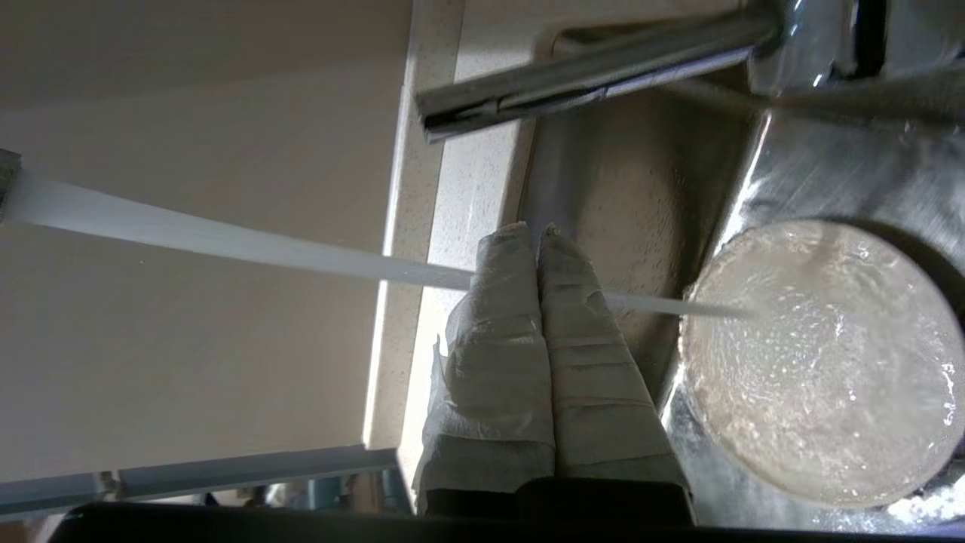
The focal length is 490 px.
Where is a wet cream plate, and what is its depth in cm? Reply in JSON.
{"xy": [822, 363], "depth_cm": 33.3}
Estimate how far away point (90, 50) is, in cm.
37.4
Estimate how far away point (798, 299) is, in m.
0.34
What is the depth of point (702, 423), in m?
0.43
